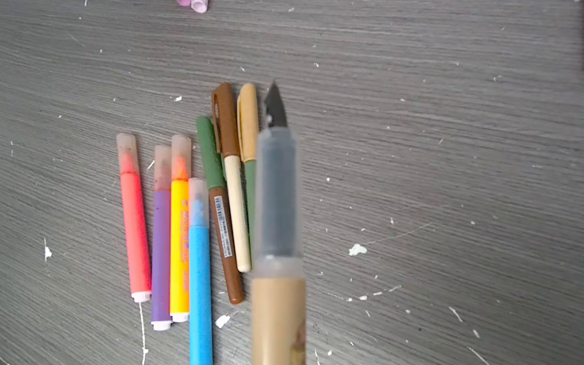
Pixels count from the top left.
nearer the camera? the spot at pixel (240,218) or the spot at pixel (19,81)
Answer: the spot at pixel (240,218)
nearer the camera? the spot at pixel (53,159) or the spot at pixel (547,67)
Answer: the spot at pixel (547,67)
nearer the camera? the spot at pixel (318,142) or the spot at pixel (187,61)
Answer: the spot at pixel (318,142)
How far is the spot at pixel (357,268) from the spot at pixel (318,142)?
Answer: approx. 0.088 m
